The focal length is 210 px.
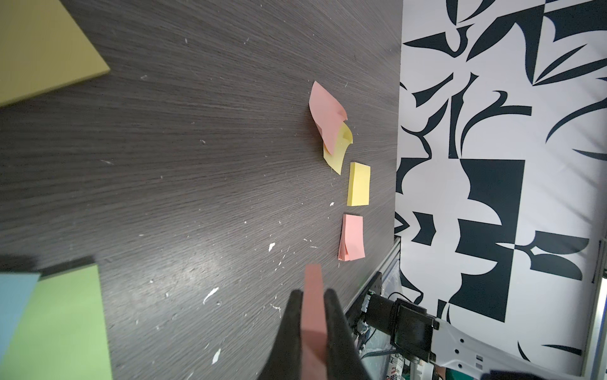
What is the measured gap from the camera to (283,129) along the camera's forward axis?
0.25 metres

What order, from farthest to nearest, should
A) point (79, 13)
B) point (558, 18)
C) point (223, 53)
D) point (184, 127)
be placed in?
point (558, 18)
point (223, 53)
point (184, 127)
point (79, 13)

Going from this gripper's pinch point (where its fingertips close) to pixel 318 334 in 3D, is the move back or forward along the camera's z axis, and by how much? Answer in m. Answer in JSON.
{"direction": "back", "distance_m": 0.027}

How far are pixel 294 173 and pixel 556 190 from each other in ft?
2.18

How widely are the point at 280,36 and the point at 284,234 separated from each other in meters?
0.21

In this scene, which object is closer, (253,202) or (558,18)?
(253,202)

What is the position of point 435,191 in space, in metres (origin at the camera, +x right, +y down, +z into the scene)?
(0.398, 0.024, 0.672)

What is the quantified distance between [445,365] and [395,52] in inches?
25.37

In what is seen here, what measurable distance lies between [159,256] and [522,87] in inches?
31.01

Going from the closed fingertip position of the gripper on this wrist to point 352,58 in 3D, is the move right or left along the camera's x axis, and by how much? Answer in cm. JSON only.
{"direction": "right", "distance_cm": 7.6}

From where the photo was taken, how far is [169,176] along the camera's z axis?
155 mm

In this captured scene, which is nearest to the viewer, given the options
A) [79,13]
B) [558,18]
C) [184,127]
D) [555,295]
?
[79,13]

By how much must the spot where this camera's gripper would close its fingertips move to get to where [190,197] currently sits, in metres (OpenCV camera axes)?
(-0.094, -0.039, 0.073)

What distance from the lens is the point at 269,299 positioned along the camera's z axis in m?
0.25

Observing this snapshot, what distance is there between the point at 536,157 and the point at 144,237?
0.78 metres

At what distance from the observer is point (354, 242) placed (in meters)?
0.41

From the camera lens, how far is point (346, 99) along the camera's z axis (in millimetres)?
367

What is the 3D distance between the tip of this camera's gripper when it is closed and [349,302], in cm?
39.7

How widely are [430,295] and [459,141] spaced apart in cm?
48.0

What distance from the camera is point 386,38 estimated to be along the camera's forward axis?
50.4cm

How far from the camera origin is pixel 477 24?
562 millimetres

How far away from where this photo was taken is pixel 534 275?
55.7 centimetres

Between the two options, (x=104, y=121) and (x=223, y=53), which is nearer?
(x=104, y=121)

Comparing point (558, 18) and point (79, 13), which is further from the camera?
point (558, 18)

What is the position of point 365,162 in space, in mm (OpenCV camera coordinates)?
(121, -40, 457)

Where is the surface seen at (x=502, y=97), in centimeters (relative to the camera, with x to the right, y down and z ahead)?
(50.2, -20.8, 55.0)

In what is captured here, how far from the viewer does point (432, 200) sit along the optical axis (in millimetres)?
680
